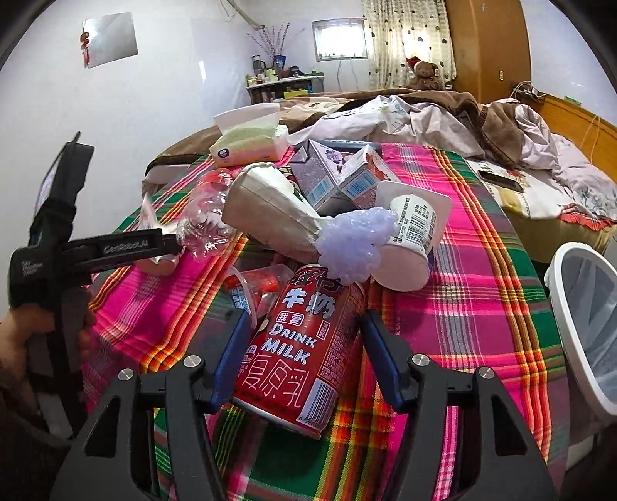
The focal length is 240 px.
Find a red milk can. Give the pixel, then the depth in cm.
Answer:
(305, 347), 9.7 cm

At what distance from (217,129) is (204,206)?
709mm

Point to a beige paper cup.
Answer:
(270, 208)

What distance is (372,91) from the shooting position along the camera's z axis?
1.19 metres

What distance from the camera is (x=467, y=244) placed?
18.9cm

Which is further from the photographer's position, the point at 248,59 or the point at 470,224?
the point at 248,59

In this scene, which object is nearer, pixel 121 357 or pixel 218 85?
pixel 121 357

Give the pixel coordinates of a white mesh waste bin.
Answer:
[586, 308]

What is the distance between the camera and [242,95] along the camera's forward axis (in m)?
1.93

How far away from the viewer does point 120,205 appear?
1.07 m

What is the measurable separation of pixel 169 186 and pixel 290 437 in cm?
46.4

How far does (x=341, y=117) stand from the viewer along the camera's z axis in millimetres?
571

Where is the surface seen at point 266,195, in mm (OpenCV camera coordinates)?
(-26, -44, 167)

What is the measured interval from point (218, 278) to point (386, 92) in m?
1.52

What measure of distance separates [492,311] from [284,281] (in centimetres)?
16.1

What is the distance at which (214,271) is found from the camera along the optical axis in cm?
21.0

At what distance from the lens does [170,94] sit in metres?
1.18

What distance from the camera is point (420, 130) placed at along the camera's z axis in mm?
595

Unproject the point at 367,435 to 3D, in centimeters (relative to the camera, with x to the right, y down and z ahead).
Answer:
(3.5, 9.5, 9.6)

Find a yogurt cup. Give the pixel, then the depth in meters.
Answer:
(413, 239), 0.132 meters
